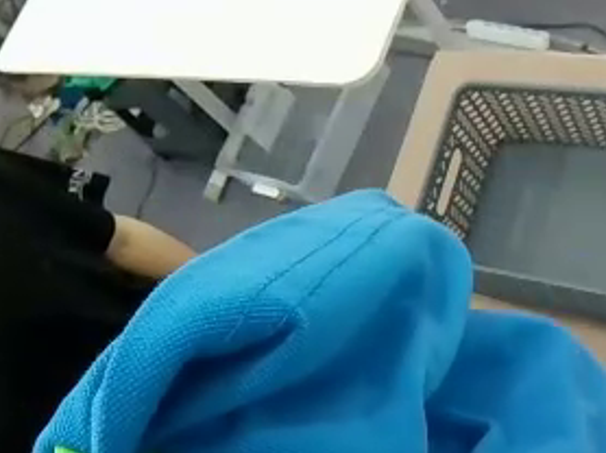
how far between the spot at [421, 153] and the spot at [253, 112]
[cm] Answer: Around 135.8 centimetres.
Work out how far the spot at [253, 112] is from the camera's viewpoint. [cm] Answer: Around 237.1 centimetres.
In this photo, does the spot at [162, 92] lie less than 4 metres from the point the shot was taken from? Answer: Yes.
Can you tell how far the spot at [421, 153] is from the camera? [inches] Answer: Around 42.2 inches.
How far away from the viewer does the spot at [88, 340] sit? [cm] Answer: Around 93.5 centimetres.
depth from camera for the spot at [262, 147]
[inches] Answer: Around 95.5 inches.
